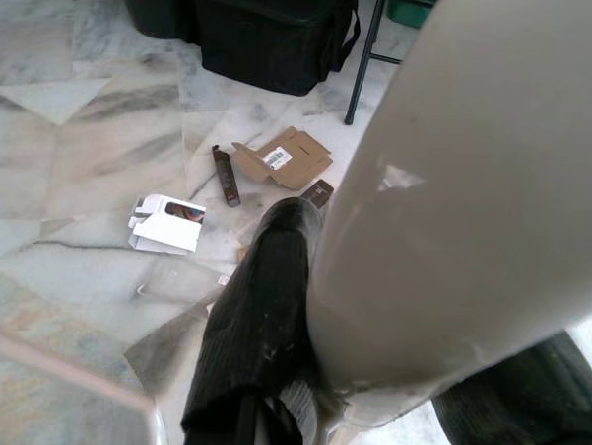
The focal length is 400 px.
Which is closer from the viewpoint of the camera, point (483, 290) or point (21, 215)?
point (483, 290)

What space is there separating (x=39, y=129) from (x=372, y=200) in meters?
1.118

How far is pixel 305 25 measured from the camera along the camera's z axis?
898mm

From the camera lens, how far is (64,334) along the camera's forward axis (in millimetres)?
733

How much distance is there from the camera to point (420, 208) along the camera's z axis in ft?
0.215

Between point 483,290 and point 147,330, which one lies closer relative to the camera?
point 483,290

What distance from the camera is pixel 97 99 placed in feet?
3.391

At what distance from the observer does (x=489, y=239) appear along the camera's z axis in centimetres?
6.2

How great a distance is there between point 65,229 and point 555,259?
3.078 ft

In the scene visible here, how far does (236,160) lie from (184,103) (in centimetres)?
24.3

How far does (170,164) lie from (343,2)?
593 millimetres

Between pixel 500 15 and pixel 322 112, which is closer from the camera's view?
pixel 500 15

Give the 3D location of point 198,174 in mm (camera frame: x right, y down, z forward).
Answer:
(-226, -112, 930)

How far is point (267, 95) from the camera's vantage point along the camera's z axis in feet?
3.582

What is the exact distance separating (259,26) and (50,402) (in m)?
0.869

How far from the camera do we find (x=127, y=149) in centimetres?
95.3

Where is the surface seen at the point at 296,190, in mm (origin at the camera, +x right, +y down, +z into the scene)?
(0, -72, 915)

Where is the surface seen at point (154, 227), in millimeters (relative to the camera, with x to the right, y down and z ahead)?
(-281, 10, 796)

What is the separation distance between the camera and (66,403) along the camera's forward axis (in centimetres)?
67.2

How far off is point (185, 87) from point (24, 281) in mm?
611

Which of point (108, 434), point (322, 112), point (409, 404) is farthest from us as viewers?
point (322, 112)

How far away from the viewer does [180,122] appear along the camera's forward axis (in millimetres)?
1010

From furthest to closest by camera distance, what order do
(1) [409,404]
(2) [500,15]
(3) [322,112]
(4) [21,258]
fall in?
(3) [322,112], (4) [21,258], (1) [409,404], (2) [500,15]
